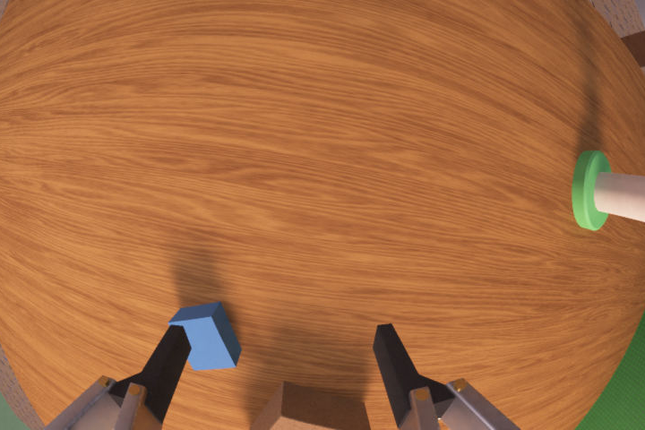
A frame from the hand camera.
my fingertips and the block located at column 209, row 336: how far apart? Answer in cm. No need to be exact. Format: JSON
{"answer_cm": 9}

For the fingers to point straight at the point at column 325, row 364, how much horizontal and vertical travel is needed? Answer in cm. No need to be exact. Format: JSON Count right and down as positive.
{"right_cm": 3, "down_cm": 10}

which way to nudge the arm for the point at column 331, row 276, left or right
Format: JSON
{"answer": "right"}

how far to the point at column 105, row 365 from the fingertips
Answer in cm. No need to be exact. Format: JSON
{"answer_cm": 27}

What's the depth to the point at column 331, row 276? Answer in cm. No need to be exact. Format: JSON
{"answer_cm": 18}

